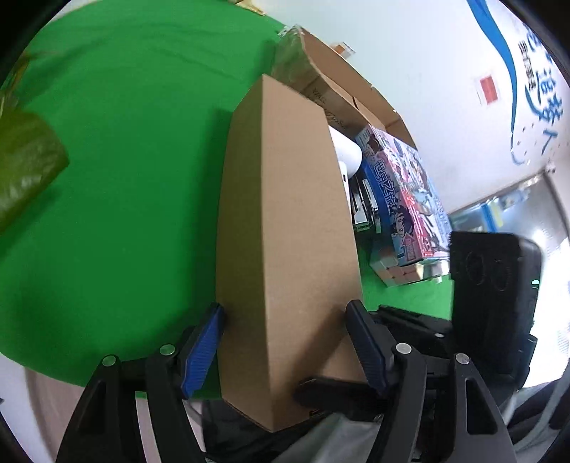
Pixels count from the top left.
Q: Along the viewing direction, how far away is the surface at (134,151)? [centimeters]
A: 13.6 centimeters
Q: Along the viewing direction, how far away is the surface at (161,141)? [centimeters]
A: 15.4 centimeters
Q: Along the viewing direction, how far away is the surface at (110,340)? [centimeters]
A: 9.3 centimeters
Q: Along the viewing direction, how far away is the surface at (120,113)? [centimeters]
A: 13.2 centimeters
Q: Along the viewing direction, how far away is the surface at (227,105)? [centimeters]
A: 21.7 centimeters
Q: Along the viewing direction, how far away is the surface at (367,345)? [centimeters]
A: 8.8 centimeters
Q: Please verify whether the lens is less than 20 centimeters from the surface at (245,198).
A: Yes
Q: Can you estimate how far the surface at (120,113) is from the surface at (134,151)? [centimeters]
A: 5.5 centimeters
